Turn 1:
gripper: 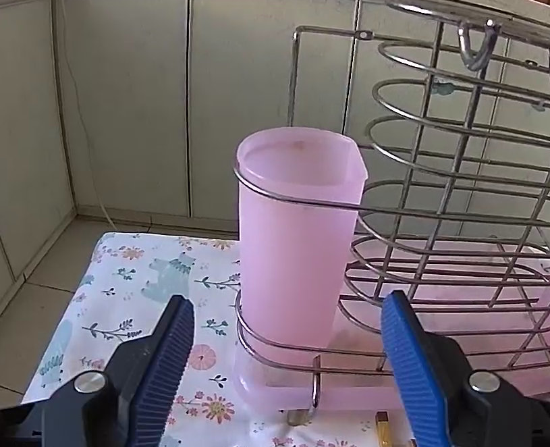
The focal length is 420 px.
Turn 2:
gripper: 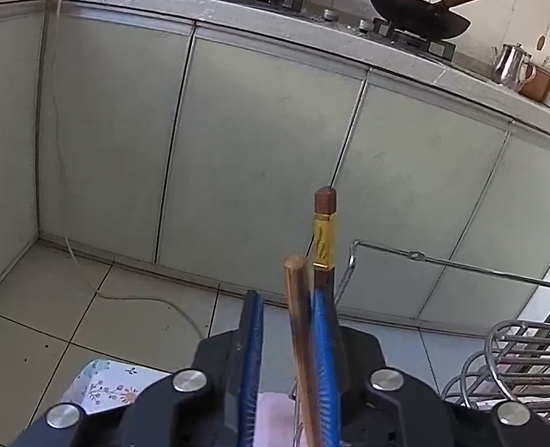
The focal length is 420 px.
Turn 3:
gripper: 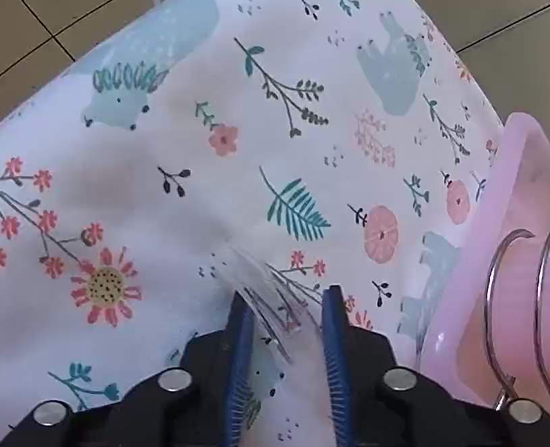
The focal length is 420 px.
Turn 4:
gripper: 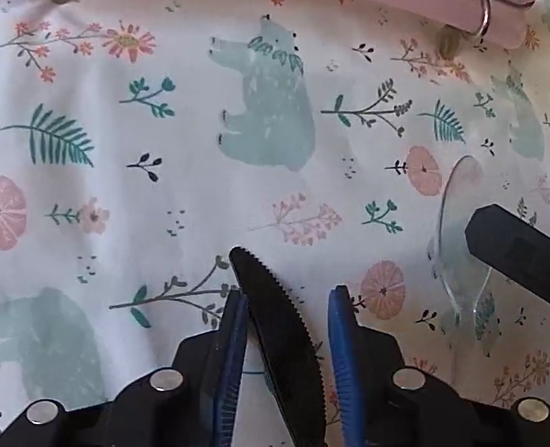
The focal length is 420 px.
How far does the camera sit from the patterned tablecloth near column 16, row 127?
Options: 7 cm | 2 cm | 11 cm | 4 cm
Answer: 11 cm
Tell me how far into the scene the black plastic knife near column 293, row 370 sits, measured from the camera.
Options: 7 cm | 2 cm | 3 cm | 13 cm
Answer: 13 cm
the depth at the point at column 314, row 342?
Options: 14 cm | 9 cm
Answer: 14 cm
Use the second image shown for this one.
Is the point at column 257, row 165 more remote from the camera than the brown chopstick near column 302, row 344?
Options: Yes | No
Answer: Yes
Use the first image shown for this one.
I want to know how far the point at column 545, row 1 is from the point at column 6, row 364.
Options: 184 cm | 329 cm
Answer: 184 cm
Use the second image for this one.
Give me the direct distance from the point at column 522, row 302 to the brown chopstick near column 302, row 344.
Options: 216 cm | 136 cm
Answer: 136 cm
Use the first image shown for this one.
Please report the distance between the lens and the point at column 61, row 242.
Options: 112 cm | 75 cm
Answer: 112 cm
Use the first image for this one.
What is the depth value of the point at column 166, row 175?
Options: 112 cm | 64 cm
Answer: 112 cm
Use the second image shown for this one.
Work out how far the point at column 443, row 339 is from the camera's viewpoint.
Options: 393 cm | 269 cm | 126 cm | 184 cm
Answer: 126 cm
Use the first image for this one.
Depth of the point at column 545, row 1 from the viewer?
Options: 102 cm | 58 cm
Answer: 102 cm
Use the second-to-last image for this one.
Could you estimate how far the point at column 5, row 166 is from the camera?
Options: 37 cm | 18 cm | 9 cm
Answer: 9 cm
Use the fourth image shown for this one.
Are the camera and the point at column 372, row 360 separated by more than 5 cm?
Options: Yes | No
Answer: Yes
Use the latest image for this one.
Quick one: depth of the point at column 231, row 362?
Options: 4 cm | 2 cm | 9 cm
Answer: 9 cm
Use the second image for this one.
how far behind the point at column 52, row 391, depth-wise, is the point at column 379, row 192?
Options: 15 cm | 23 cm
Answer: 23 cm
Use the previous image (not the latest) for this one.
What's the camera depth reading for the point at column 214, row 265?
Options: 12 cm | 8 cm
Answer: 12 cm
